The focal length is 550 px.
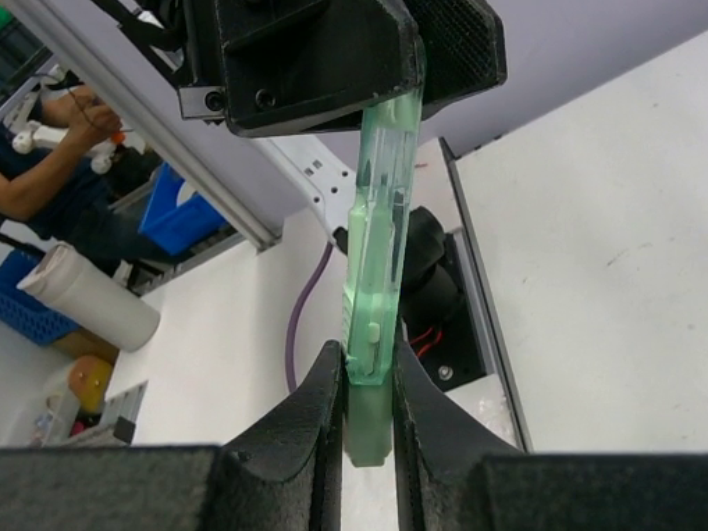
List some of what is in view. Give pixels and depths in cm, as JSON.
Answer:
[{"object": "translucent green plastic highlighter", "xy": [380, 232], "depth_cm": 11.4}]

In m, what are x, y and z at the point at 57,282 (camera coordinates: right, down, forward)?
(-0.408, 0.024, 0.765)

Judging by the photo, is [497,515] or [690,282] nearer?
[497,515]

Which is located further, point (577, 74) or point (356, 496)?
point (577, 74)

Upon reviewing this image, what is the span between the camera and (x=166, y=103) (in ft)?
2.294

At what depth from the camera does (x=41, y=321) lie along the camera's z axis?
2281mm

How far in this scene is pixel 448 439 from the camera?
0.268 ft

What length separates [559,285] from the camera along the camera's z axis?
50.8cm

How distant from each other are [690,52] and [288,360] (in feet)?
1.894

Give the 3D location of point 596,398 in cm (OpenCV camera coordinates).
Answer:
(19.2, 10.5, 42.3)

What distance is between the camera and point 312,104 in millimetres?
132

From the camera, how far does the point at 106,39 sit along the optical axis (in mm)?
647

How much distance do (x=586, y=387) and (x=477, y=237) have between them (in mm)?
226

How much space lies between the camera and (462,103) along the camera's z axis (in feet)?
2.362

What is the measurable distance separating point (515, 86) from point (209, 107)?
618 mm

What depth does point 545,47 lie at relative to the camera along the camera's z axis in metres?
0.667

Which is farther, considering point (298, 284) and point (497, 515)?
point (298, 284)

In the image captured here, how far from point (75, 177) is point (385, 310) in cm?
152.7
